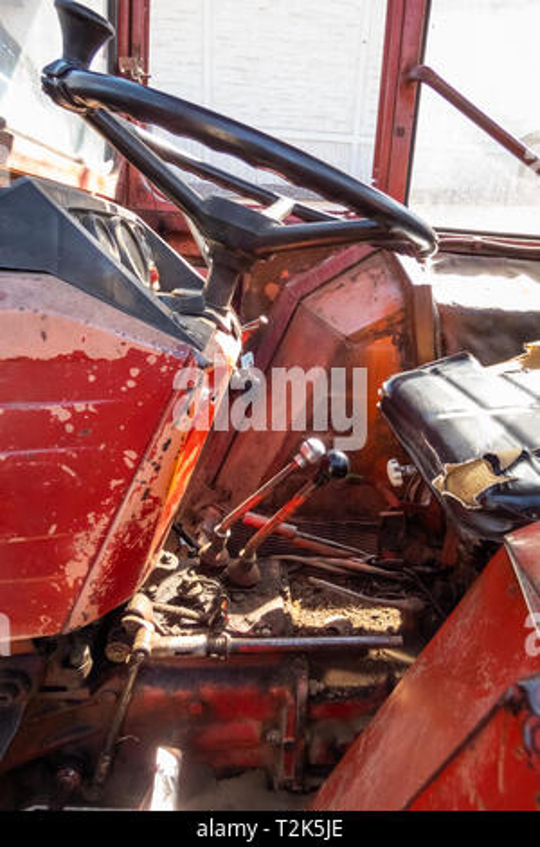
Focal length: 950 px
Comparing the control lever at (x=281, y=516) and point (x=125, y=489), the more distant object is the control lever at (x=281, y=516).
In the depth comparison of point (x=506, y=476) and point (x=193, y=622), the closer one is point (x=506, y=476).
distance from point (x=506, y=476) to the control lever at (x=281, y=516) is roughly 0.329 m
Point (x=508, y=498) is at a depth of 0.920 m.
